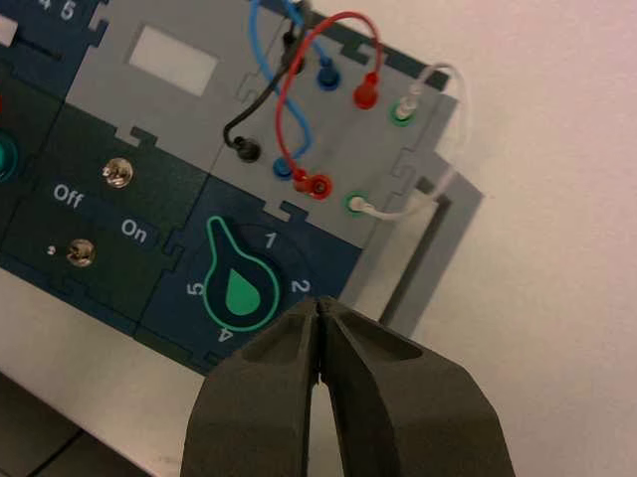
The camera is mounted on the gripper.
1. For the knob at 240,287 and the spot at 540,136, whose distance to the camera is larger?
I think the spot at 540,136.
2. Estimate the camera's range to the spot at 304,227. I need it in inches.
Its depth is about 9.6 inches.
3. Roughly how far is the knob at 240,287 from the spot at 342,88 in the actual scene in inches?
Somewhere around 5.0 inches.
